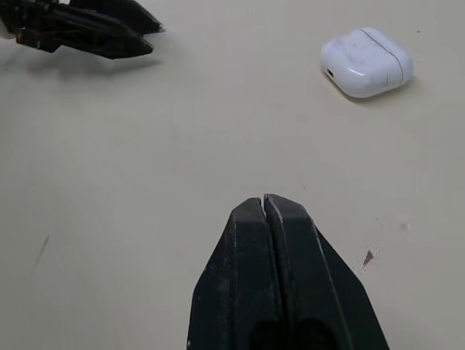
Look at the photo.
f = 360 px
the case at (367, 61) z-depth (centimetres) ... 22.6
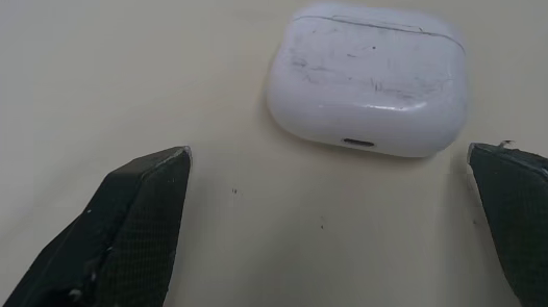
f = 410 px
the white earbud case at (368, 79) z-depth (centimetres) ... 10.1
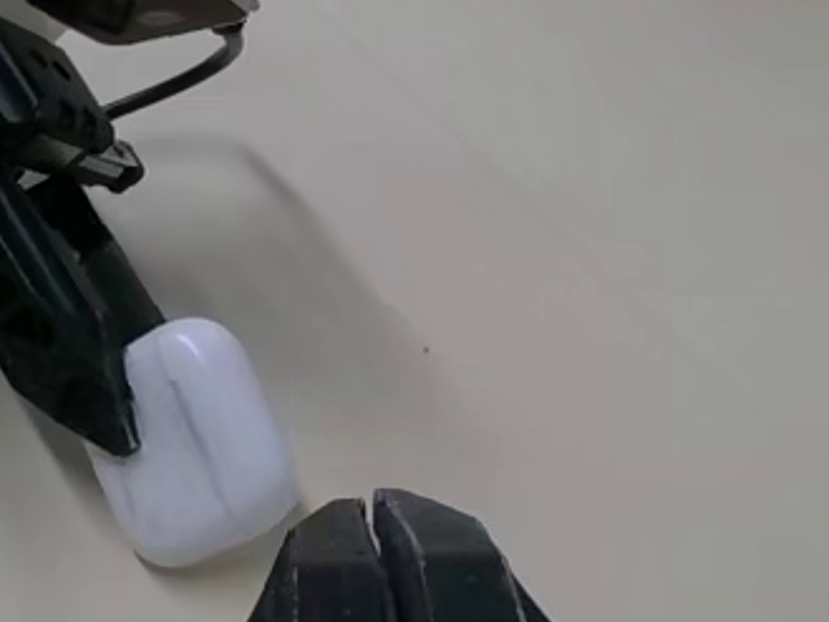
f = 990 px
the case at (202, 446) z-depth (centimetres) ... 22.0
